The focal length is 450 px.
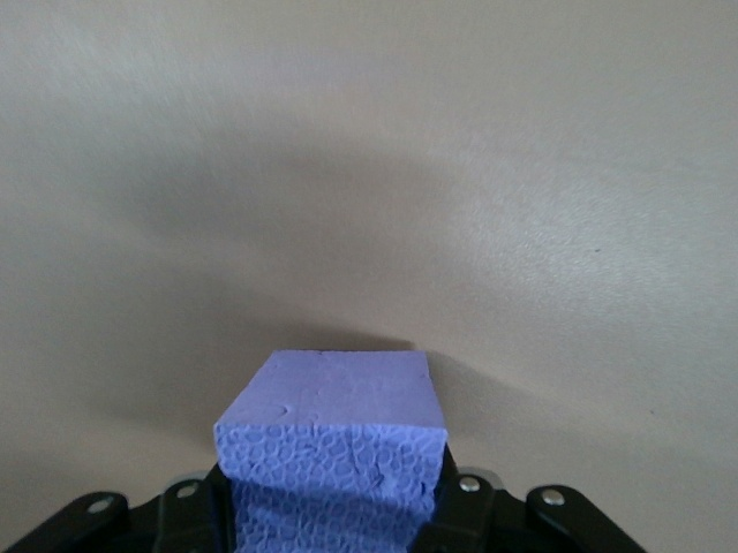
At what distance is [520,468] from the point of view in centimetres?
18.3

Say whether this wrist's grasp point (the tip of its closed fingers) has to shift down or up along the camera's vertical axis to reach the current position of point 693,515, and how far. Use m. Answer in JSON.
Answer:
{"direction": "down", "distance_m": 0.037}

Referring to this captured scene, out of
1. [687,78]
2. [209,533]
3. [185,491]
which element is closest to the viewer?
[209,533]

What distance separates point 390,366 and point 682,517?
141 mm

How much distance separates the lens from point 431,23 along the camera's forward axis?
158 millimetres

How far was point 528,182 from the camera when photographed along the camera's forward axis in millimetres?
165

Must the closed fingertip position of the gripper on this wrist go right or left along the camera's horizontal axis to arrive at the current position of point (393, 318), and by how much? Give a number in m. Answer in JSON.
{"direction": "right", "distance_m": 0.019}

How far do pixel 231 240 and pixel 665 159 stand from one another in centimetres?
16.5

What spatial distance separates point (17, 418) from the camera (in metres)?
0.198

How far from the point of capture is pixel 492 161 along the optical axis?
16.4 cm

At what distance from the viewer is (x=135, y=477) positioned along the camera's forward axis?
198 millimetres

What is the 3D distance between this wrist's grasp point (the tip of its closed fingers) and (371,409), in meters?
0.051

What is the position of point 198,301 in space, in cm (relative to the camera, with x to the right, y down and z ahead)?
(-7.1, 0.9, 18.2)

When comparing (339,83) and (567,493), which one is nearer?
(567,493)

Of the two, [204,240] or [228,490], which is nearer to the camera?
[228,490]

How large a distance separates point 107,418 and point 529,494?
6.96 inches

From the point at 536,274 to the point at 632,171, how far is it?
0.165ft

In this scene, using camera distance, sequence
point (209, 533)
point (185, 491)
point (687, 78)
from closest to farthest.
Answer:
point (209, 533) < point (185, 491) < point (687, 78)

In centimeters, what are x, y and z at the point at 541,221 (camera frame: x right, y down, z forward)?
(6.3, -2.1, 16.7)

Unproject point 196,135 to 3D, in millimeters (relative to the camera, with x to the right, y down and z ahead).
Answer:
(-68, -55, 171)

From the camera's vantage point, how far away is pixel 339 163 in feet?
0.554

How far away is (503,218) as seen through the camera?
0.167m

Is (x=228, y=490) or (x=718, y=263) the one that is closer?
(x=228, y=490)

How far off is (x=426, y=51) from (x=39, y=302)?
18.7cm

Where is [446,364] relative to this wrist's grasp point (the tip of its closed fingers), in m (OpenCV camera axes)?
(0.041, -0.025, 0.015)

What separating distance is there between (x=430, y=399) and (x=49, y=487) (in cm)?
19.0

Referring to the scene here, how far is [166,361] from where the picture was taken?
0.615 ft
